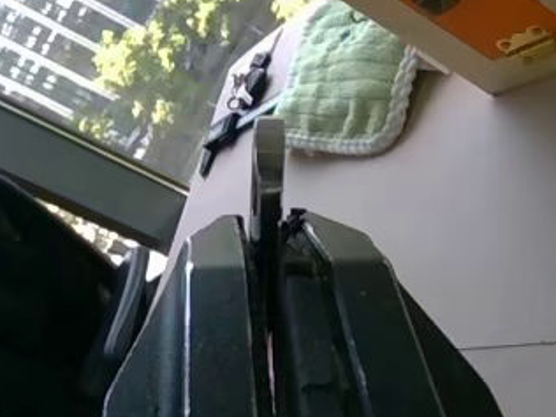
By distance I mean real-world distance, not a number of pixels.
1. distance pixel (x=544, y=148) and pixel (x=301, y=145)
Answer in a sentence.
I get 21.8 centimeters.
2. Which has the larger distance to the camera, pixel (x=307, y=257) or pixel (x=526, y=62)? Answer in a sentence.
I'd go with pixel (x=526, y=62).
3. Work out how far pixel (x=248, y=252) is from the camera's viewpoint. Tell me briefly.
8.5 centimeters, roughly.
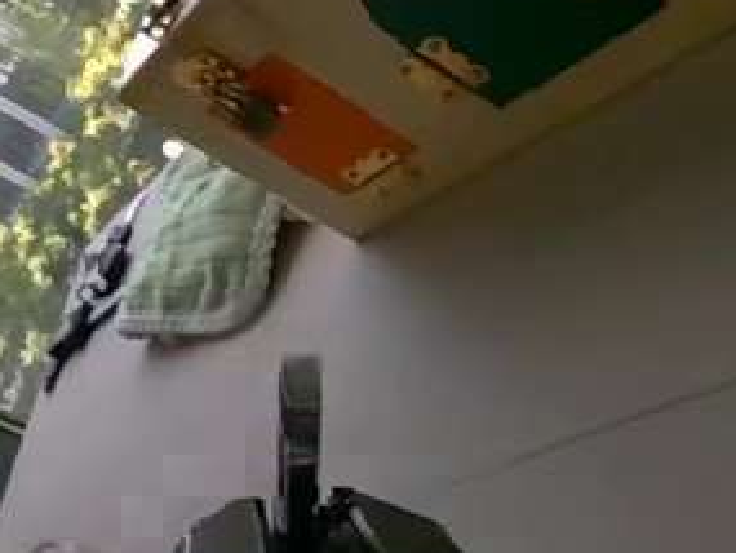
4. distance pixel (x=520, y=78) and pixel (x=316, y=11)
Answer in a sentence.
I get 7.2 centimeters.
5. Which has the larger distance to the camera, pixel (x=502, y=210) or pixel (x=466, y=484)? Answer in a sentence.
I'd go with pixel (x=502, y=210).
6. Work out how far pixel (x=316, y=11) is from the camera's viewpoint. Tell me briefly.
35.8 centimeters, roughly.
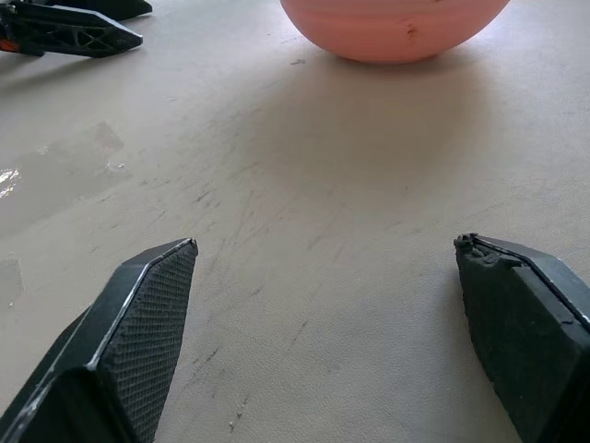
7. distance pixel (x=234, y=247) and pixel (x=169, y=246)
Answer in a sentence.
I get 3.3 centimeters.
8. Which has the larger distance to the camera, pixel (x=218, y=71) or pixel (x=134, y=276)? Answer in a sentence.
I'd go with pixel (x=218, y=71).
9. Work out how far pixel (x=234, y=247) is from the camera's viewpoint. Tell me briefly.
11.9 centimeters, roughly.
